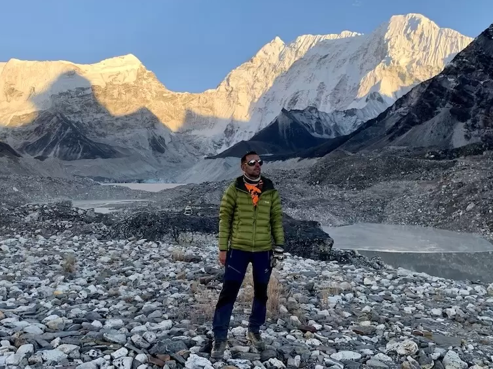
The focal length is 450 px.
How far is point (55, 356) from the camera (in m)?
4.074
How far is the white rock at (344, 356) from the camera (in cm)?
445.3
